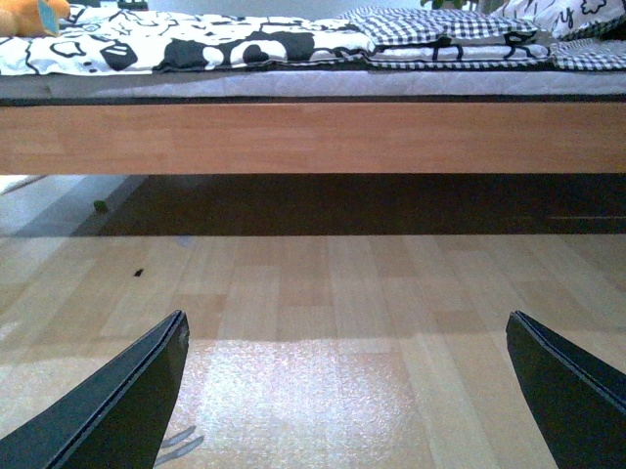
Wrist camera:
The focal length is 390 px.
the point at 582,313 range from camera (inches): 34.9
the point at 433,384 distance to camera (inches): 28.4
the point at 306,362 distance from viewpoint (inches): 30.4
